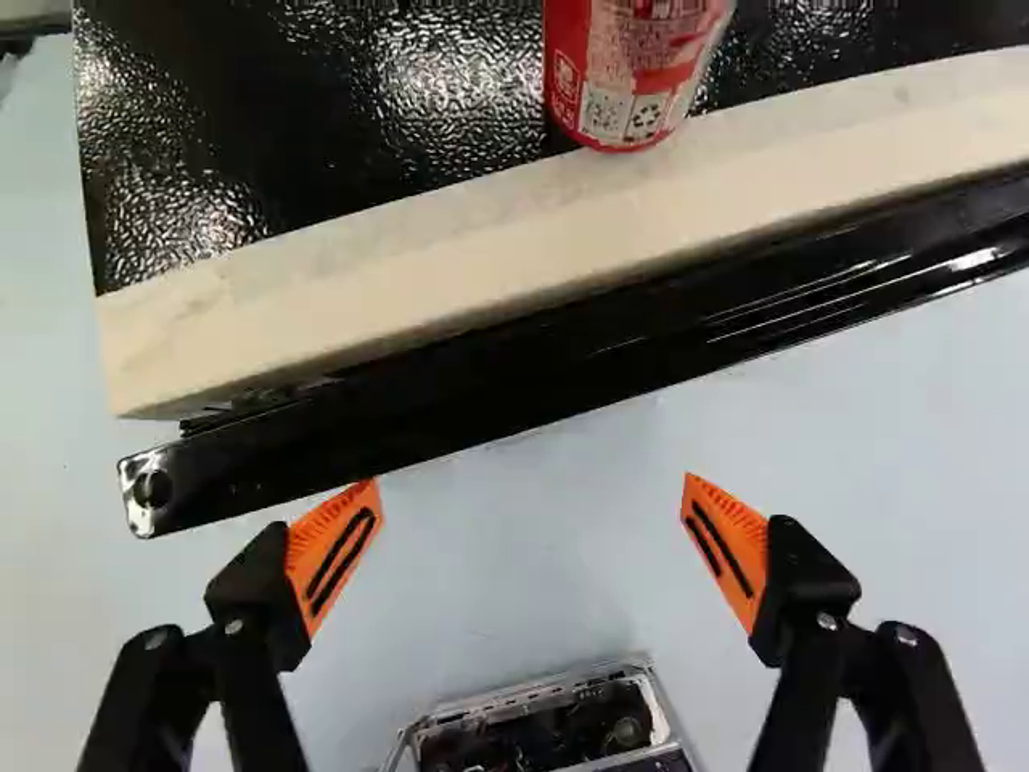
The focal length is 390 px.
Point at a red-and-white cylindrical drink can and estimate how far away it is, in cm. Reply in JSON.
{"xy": [631, 73], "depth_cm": 11.6}
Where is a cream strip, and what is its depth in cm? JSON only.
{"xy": [483, 242], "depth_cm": 14.9}
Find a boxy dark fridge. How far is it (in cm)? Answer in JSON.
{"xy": [306, 121], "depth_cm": 16.1}
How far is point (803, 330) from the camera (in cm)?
16.4
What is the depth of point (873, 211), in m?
0.156
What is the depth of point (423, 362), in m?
0.154
